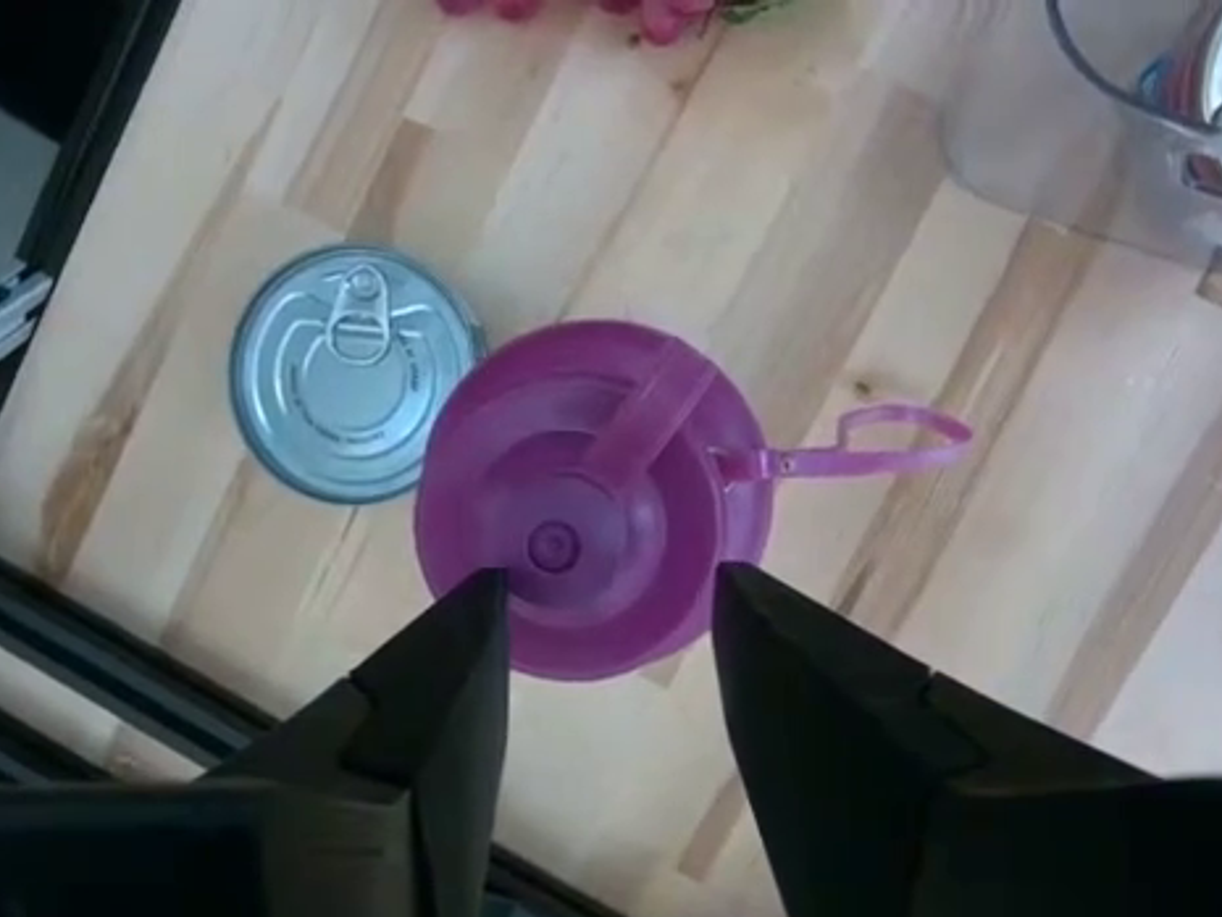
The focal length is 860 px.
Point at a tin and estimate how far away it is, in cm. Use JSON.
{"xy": [356, 350], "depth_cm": 28.0}
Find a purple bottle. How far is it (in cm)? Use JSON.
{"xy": [600, 463], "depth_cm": 11.6}
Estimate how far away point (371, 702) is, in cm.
6.9
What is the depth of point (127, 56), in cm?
31.4
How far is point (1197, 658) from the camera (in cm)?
27.9
